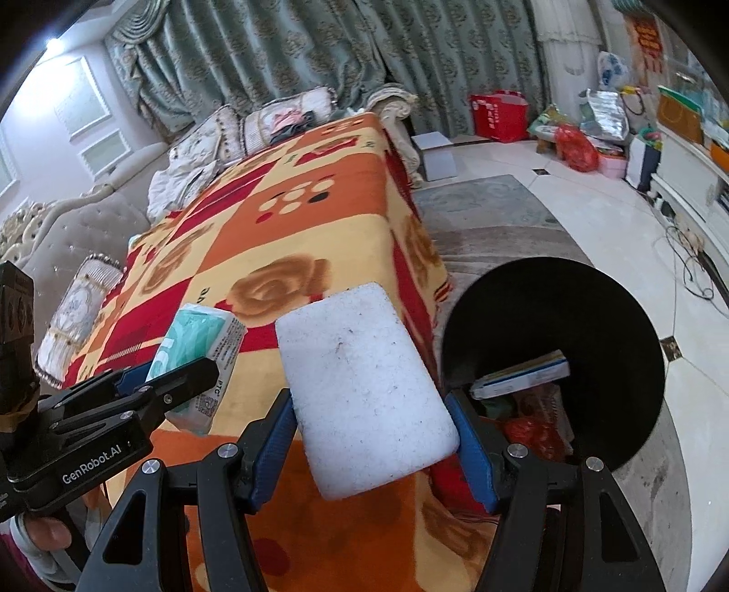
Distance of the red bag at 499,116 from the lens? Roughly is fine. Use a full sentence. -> The estimated depth of the red bag at 499,116 from the camera is 1.32m.
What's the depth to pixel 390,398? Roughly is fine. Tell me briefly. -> The camera sees pixel 390,398 at a depth of 0.10m.
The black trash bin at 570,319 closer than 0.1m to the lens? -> No
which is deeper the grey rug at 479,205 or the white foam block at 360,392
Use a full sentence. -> Of the pair the grey rug at 479,205 and the white foam block at 360,392, the one farther out is the grey rug.
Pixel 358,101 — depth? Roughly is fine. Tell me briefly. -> The scene depth at pixel 358,101 is 1.31m.
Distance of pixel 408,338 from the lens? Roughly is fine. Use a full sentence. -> From where the picture was taken, pixel 408,338 is about 0.12m away.
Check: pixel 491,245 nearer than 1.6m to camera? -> Yes
